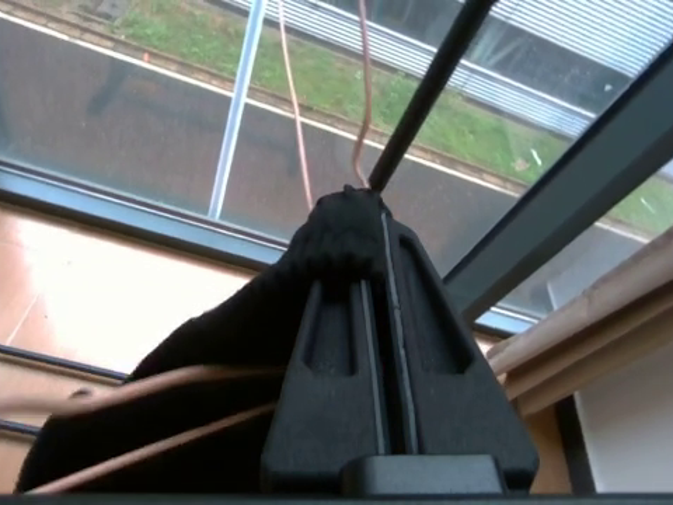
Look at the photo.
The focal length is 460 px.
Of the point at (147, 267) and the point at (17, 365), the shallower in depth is the point at (17, 365).
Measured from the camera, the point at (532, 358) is 1.359 metres away.
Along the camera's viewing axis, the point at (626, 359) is 1.153 metres out.
